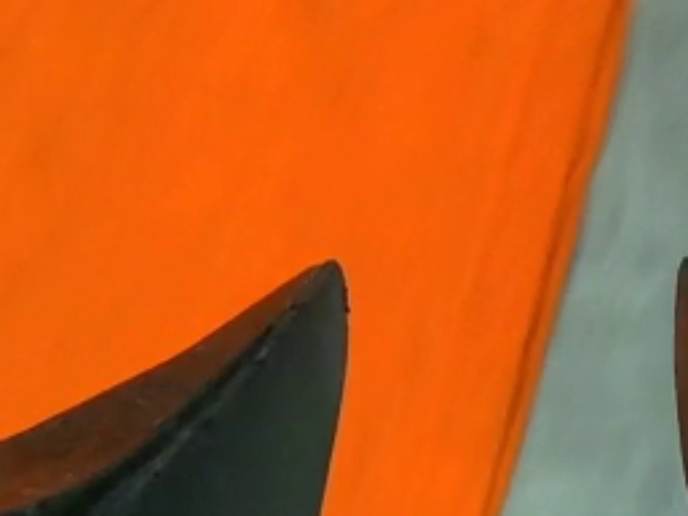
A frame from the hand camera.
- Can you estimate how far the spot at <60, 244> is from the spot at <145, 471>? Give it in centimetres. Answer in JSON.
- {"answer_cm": 20.8}
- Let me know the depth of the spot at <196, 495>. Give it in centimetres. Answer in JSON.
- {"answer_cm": 9.3}
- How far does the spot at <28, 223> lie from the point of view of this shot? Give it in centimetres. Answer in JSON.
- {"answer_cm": 28.3}
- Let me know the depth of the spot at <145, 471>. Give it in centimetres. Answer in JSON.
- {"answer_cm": 8.5}
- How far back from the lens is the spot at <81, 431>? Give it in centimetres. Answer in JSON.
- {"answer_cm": 9.5}
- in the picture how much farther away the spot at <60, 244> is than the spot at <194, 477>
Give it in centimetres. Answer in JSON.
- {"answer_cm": 19.2}
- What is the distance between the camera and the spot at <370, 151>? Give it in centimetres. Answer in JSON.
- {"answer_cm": 27.4}
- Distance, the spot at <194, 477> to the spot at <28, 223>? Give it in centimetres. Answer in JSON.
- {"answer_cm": 20.4}
